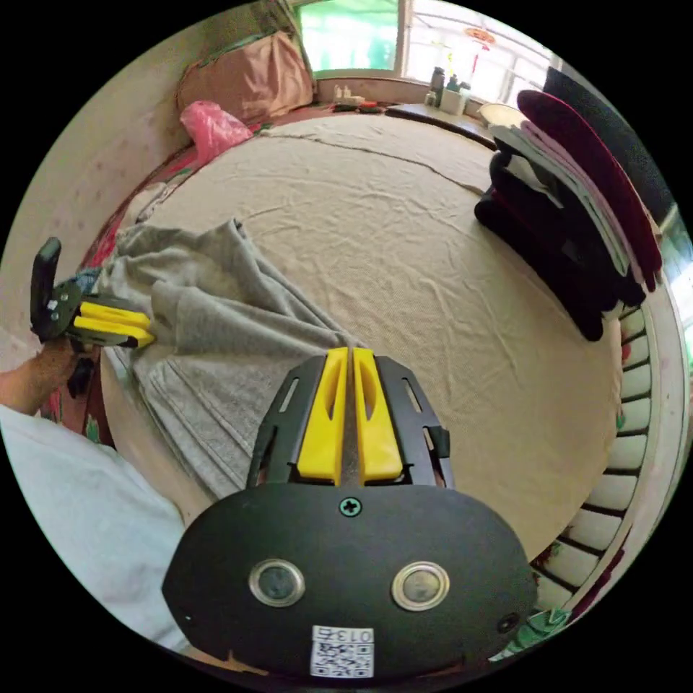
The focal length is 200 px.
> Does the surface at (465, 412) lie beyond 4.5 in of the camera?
yes
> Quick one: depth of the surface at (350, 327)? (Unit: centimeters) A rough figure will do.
24 cm, roughly.
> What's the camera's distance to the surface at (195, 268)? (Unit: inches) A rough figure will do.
Its depth is about 10 in.
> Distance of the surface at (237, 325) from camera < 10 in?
yes
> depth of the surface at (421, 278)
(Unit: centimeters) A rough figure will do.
25 cm from the camera.
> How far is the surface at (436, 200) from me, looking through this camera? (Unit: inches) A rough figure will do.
About 12 in from the camera.
